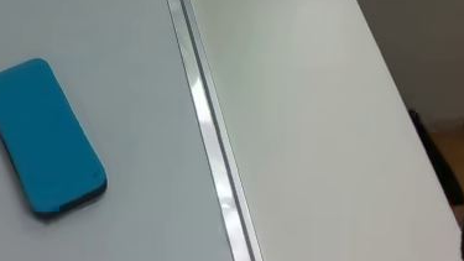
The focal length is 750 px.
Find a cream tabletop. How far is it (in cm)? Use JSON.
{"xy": [300, 83], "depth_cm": 54.7}
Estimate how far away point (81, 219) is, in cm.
48.8
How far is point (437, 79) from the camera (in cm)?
116.0
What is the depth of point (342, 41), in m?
0.568
